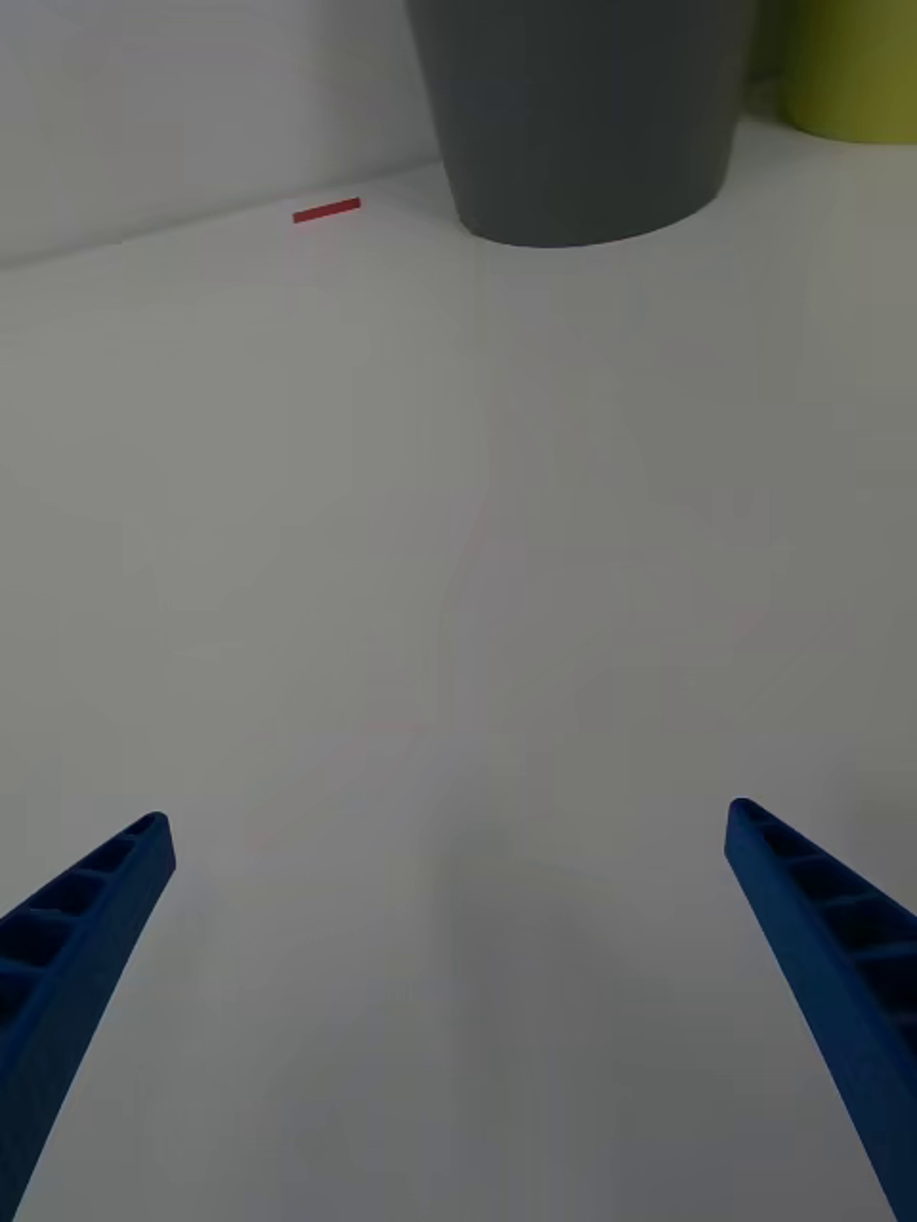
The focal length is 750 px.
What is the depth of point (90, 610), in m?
0.270
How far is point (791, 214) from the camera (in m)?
0.380
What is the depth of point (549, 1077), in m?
0.151
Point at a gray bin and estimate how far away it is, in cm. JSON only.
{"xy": [526, 121], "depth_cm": 35.7}
